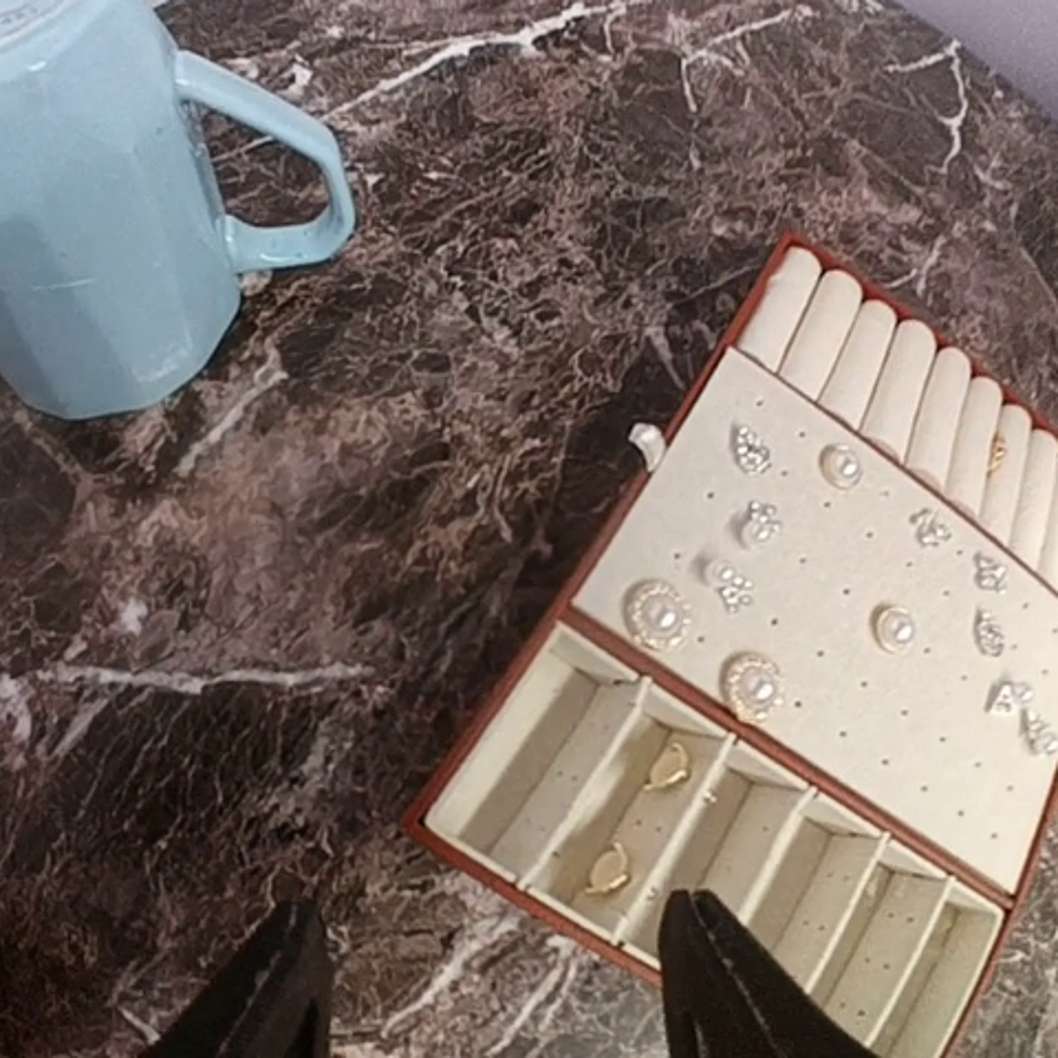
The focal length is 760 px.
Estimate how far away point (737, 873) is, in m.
0.156
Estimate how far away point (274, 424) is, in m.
0.202
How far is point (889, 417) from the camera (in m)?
0.197
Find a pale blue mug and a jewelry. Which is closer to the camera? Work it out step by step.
Pale blue mug: at (54, 188), depth ≈ 12.7 cm
Jewelry: at (657, 611), depth ≈ 16.4 cm
Depths: 12.7 < 16.4
Answer: pale blue mug
